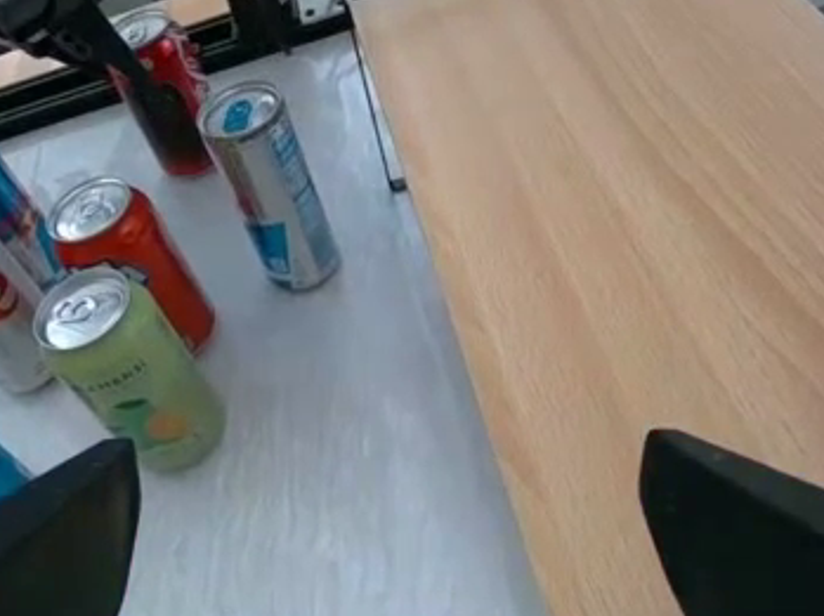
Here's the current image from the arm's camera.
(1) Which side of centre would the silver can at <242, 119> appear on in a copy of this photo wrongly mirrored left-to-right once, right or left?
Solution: right
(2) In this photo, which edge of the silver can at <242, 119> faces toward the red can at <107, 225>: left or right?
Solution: left
